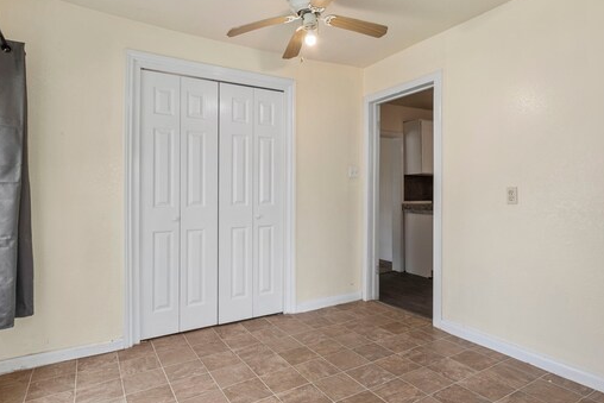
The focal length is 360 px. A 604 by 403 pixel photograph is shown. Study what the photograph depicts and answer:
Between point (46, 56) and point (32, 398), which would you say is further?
point (46, 56)

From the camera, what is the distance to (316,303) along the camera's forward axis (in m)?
3.60

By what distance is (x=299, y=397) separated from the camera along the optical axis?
204 cm

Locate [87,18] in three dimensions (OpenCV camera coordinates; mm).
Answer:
(-1501, -1285, 2623)

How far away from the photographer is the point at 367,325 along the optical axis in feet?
10.3

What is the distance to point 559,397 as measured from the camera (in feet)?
6.45

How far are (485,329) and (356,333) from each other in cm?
100

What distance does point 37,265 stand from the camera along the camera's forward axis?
2.47m

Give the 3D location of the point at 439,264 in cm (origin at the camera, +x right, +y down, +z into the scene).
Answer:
(117, 54, 301)

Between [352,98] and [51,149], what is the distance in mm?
2692

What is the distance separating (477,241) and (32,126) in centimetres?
323

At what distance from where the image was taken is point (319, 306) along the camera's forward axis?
361 cm

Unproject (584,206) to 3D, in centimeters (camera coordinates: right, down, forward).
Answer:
(170, 3, 209)

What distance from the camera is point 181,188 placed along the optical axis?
2.99 meters

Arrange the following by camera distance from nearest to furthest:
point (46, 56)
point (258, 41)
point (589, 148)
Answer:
point (589, 148)
point (46, 56)
point (258, 41)

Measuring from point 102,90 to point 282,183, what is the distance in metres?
1.60

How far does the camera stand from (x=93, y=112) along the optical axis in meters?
2.63

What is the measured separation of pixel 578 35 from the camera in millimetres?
2114

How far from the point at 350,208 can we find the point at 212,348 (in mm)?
1924

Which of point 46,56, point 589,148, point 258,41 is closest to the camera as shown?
point 589,148

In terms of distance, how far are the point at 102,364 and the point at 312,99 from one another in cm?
279

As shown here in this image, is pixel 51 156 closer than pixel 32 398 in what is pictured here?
No

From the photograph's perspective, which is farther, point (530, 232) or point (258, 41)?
point (258, 41)
